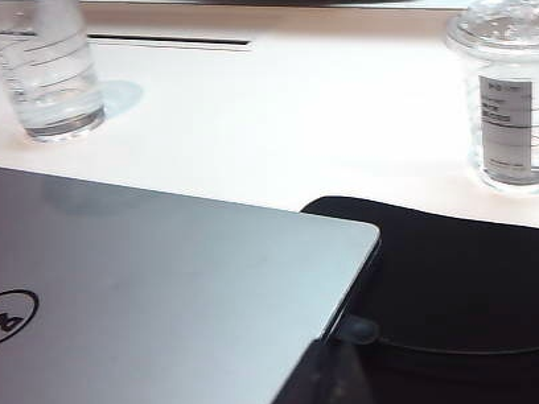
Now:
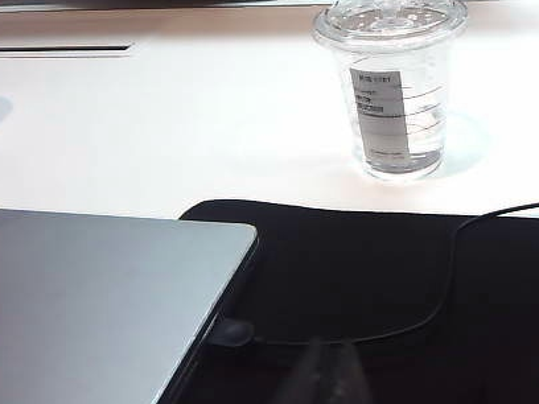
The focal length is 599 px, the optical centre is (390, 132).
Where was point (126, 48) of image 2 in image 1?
[246, 42]
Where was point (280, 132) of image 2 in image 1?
[394, 134]
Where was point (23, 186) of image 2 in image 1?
[155, 168]
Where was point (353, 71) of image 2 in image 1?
[482, 79]
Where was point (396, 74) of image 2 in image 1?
[528, 84]
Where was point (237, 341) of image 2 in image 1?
[363, 339]
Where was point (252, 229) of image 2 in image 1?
[376, 229]
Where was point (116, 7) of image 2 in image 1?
[236, 3]
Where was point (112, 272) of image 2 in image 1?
[244, 258]
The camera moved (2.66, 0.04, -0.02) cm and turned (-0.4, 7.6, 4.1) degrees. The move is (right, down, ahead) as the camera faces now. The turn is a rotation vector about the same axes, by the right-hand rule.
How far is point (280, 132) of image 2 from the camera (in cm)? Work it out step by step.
Match in image 1: (394, 134)
Lens distortion: small
Corrected for the turn = (394, 134) rotated by (0.4, -7.6, -4.1) degrees = (314, 132)
Shift in x = 314 - 280 = 34 px
Pixels from centre = 314 - 390 = -76 px
Depth = (focal length × move right - pixels from centre × move ahead) / shift = (599 × 2.66 - (-76) × (-0.02)) / 34 = (1593.34 - 1.52) / 34 = 1591.82 / 34 = 46.8 cm
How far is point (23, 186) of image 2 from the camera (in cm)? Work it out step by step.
Match in image 1: (155, 168)
Lens distortion: small
Corrected for the turn = (155, 168) rotated by (0.4, -7.6, -4.1) degrees = (61, 187)
Shift in x = 61 - 23 = 38 px
Pixels from centre = 61 - 390 = -329 px
Depth = (focal length × move right - pixels from centre × move ahead) / shift = (599 × 2.66 - (-329) × (-0.02)) / 38 = (1593.34 - 6.58) / 38 = 1586.76 / 38 = 41.8 cm
